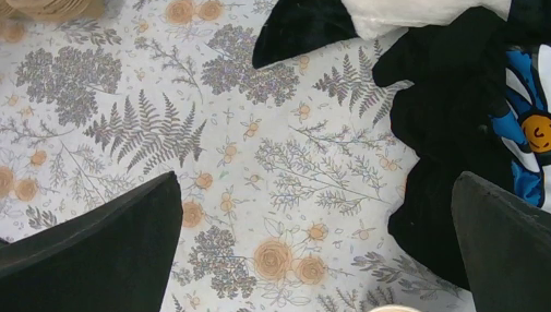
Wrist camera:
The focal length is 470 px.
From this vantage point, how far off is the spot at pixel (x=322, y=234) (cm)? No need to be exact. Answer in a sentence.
Looking through the camera, the spot at pixel (x=322, y=234) is about 49 cm away.
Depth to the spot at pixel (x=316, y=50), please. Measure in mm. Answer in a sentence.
In camera coordinates, the spot at pixel (x=316, y=50) has a depth of 535 mm.
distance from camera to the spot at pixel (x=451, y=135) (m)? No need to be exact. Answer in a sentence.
In camera coordinates, the spot at pixel (x=451, y=135) has a depth of 0.43 m.
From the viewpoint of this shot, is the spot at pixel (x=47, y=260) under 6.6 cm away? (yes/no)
no
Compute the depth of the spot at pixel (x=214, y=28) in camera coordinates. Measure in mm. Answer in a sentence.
Looking through the camera, the spot at pixel (x=214, y=28) is about 577 mm away.
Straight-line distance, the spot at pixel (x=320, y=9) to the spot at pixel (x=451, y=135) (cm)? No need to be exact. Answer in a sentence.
The vector from the spot at pixel (x=320, y=9) to the spot at pixel (x=451, y=135) has a length of 17 cm.
